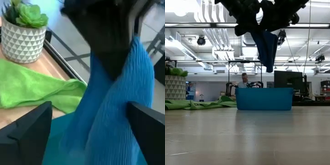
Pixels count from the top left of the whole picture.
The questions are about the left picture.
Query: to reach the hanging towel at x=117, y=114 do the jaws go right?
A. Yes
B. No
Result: A
